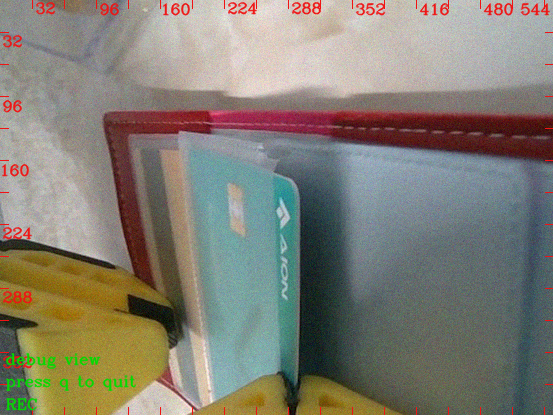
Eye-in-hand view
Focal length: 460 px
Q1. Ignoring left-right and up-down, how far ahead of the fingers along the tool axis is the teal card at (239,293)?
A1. 18 millimetres.

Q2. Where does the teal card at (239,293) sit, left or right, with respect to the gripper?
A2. Left.

